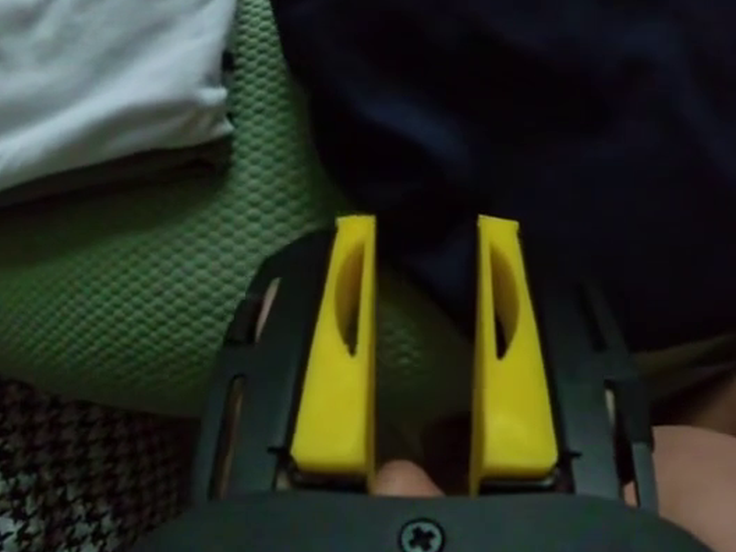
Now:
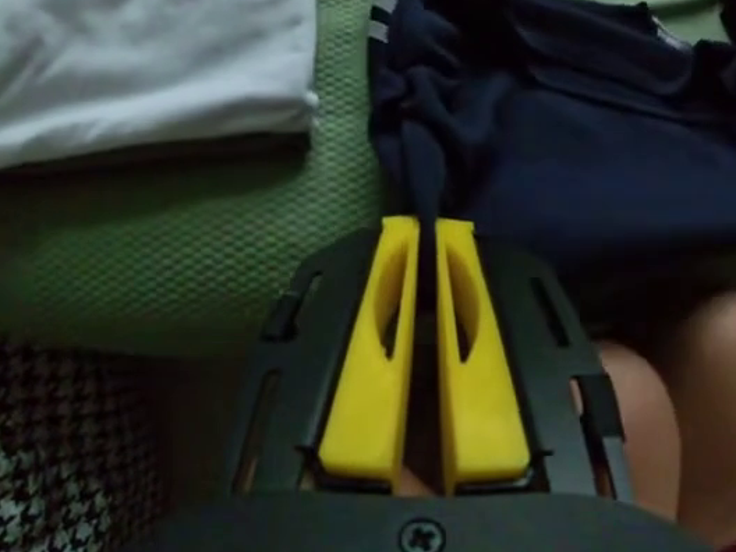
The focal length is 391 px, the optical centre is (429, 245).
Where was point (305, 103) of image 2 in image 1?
[200, 104]
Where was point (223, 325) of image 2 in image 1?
[148, 384]
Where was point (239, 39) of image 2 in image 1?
[139, 36]
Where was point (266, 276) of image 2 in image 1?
[178, 333]
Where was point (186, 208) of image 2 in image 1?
[95, 247]
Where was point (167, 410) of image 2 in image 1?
[194, 432]
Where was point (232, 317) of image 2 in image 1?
[153, 376]
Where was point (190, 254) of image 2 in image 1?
[101, 301]
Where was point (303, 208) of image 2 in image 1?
[216, 244]
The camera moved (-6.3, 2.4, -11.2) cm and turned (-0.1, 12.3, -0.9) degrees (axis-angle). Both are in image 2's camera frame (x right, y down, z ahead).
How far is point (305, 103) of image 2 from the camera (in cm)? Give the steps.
Same point in image 1: (200, 104)
Lens distortion: too large to triangulate
Estimated depth ≈ 25.4 cm
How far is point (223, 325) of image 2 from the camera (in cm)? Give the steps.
Same point in image 1: (148, 384)
Lens distortion: too large to triangulate
Estimated depth ≈ 27.0 cm
